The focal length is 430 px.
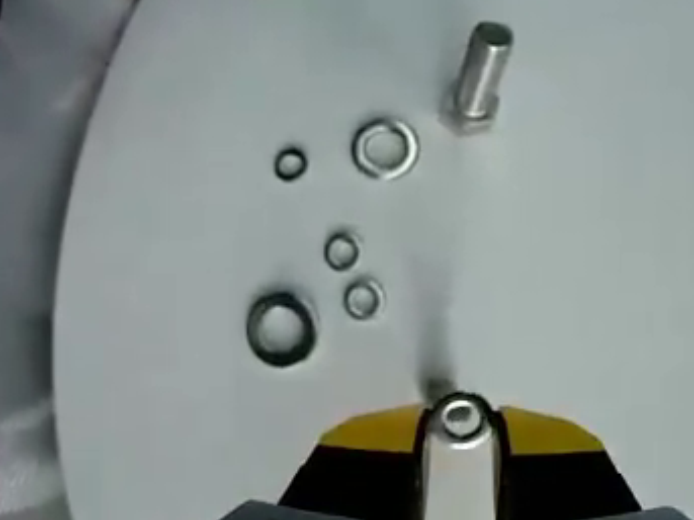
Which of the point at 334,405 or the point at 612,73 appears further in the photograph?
the point at 612,73

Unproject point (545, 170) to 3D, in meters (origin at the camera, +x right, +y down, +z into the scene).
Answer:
(0.104, -0.047, 0.207)

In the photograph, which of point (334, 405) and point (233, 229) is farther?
point (233, 229)

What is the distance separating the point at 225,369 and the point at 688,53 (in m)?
0.37

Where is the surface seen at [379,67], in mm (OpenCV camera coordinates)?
(15, -110, 231)

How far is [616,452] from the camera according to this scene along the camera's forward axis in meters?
0.17

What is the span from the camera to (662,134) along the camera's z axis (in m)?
0.20

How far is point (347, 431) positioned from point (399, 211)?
0.439ft

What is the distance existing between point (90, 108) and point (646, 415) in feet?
1.31

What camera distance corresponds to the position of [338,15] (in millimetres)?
244

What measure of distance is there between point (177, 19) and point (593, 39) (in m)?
0.29

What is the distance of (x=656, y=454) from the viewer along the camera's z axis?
0.17 metres

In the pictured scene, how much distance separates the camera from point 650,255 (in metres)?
0.19

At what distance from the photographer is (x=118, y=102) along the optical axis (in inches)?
9.78

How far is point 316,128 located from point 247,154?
0.04 m

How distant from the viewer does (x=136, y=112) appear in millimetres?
244

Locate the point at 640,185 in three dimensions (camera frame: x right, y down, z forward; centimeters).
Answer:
(16.4, -4.1, 19.9)

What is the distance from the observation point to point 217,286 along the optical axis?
0.695 ft

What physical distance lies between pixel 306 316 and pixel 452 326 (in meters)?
0.07

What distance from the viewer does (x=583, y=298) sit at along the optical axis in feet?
0.62

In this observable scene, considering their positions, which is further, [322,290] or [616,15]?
[616,15]
